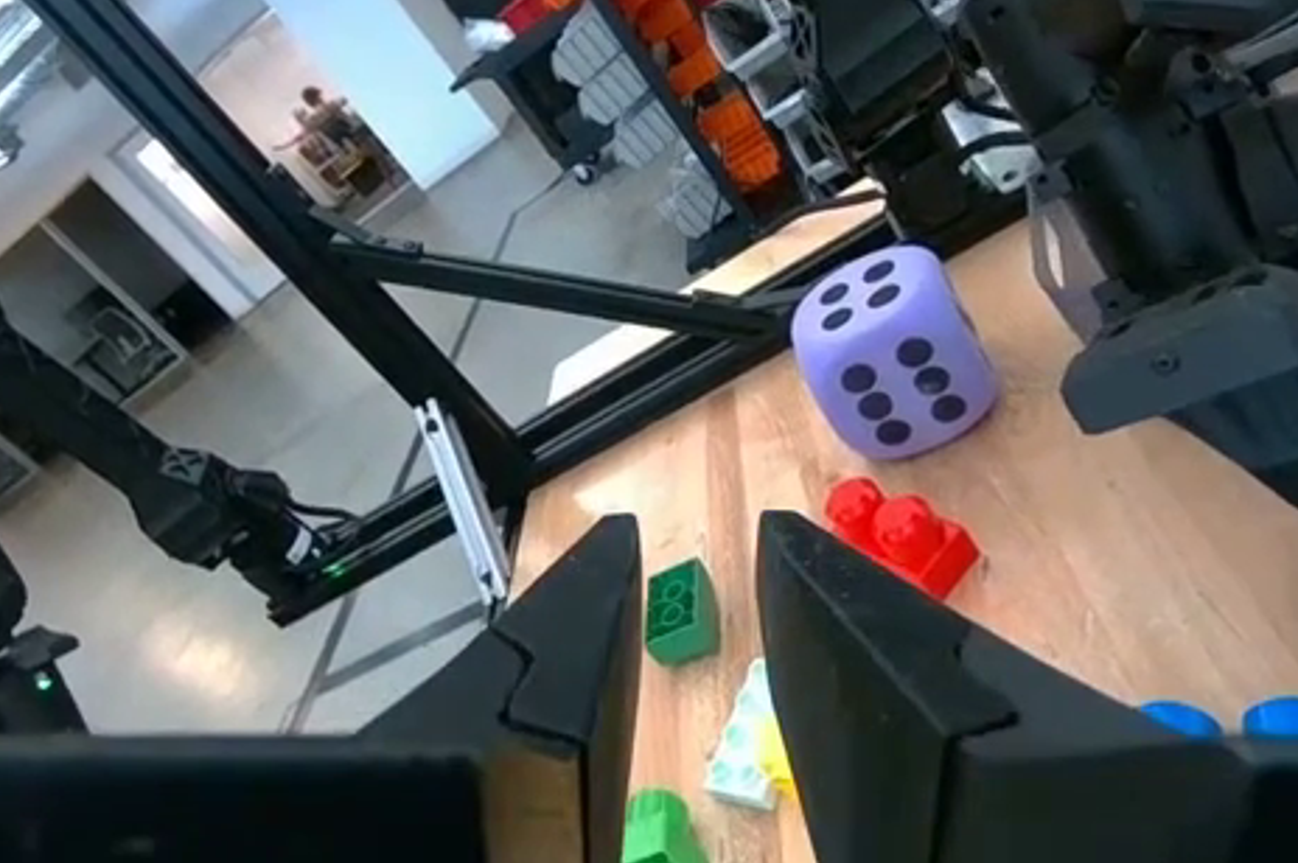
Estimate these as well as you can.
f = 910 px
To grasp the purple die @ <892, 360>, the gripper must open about 7.8 cm.
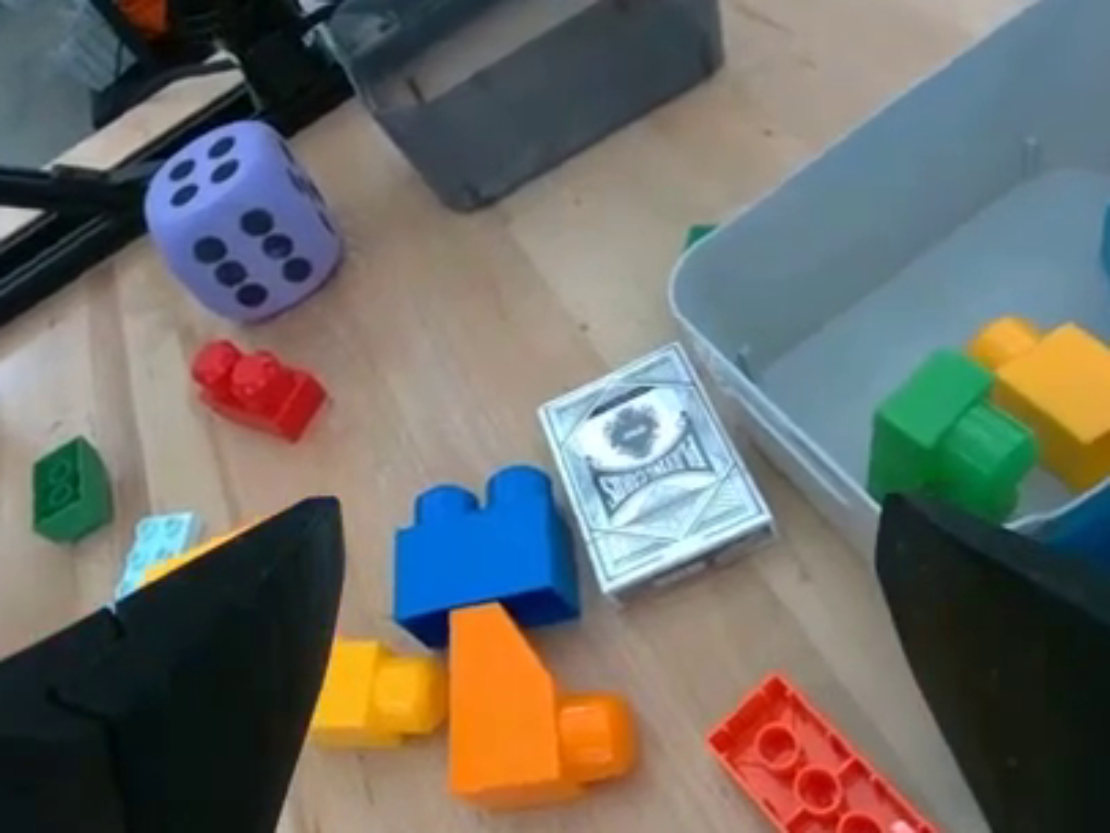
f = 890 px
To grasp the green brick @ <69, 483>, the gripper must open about 4.1 cm.
